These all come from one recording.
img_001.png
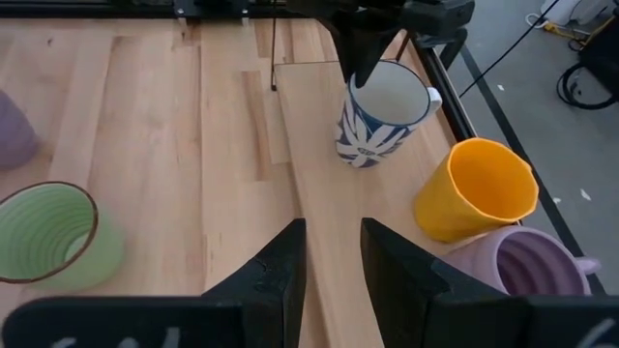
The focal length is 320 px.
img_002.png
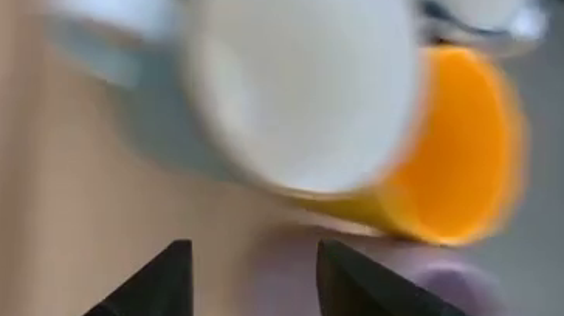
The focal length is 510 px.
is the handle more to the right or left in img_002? Left
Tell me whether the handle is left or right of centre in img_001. Right
